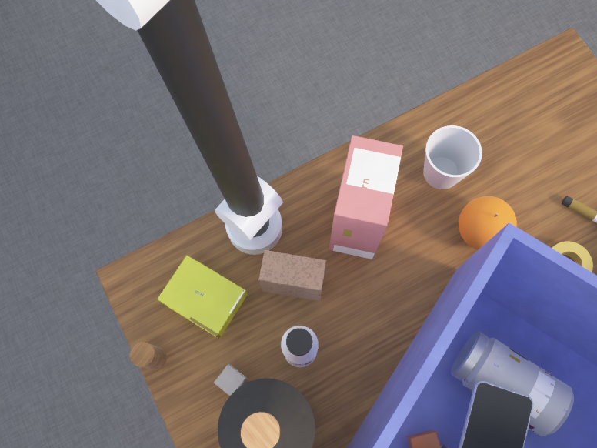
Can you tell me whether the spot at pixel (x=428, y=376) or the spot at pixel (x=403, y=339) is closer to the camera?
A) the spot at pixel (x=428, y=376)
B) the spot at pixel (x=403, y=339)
A
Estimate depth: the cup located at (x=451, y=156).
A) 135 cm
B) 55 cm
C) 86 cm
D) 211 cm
C
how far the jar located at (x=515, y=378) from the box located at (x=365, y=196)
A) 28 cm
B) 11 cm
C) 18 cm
A
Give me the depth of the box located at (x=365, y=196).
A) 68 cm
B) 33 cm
A
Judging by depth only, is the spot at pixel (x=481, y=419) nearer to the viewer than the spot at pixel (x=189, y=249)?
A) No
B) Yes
B
